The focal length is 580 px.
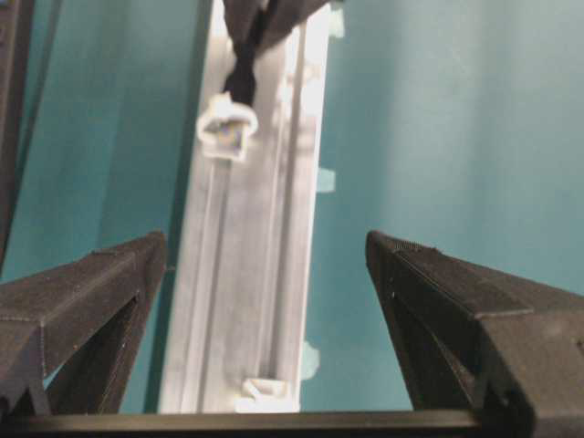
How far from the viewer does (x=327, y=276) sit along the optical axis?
0.954 feet

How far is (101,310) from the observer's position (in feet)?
0.354

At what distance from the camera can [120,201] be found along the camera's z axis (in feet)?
0.956

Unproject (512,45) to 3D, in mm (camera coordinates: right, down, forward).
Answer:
(132, -97, 330)

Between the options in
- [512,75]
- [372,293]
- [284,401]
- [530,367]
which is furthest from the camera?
[512,75]

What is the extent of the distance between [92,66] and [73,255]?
3.99 inches

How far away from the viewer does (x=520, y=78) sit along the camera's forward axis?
32.6cm

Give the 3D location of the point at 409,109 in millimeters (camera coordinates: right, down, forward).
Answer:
(70, -57, 316)

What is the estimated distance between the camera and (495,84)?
324 millimetres

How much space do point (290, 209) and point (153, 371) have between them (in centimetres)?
10.1

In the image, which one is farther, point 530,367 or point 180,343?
point 180,343

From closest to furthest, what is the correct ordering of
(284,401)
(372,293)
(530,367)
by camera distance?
(530,367), (284,401), (372,293)

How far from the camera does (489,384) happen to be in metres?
0.083

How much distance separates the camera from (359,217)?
29.9 centimetres

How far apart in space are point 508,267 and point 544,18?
0.150 metres

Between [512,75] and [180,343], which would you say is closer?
[180,343]

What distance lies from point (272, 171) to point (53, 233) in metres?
0.112

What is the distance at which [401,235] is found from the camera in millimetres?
298

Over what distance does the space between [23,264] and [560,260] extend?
27.1 cm

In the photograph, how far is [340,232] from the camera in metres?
0.296

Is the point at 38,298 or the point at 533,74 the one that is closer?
the point at 38,298

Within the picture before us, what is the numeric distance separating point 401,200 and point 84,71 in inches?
7.08

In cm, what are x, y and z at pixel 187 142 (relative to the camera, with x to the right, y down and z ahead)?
(-4.8, -3.8, 30.1)
